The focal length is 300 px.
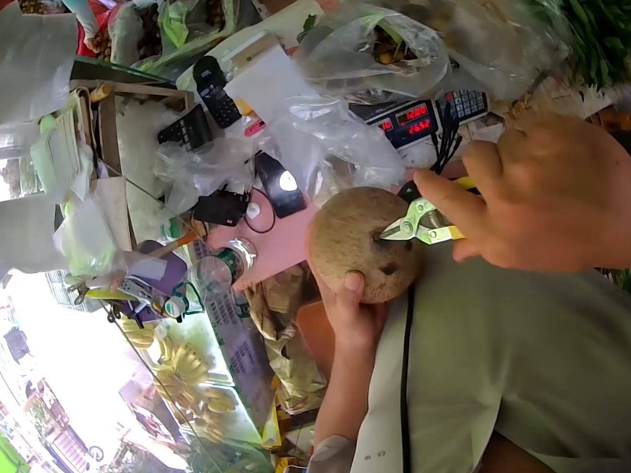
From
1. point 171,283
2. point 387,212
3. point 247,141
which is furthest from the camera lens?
point 247,141

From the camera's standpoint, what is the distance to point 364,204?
292 millimetres

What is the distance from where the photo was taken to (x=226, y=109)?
0.665 metres

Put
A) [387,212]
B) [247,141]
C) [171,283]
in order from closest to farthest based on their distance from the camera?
[387,212] → [171,283] → [247,141]

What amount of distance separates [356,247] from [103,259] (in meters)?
0.464

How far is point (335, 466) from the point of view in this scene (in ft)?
1.000

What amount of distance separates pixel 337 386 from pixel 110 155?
0.532 m

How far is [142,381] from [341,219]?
2884 mm

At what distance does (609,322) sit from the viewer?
0.145 m

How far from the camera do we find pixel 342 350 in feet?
1.145

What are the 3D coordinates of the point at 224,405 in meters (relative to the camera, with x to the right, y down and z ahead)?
(-0.465, 0.837, 1.271)

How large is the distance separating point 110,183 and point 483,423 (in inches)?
22.89

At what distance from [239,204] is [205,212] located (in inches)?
3.52

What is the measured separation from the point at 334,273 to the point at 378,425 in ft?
0.517

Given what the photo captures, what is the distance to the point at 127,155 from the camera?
0.613 metres

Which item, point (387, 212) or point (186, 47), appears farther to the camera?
point (186, 47)

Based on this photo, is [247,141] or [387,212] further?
[247,141]

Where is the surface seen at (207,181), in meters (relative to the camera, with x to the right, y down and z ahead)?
(-0.208, -0.103, 0.544)

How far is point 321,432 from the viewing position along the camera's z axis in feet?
1.278

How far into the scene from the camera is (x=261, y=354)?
64.52 inches

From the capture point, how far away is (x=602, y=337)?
140mm

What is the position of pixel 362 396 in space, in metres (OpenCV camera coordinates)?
(0.058, 0.208, 0.345)
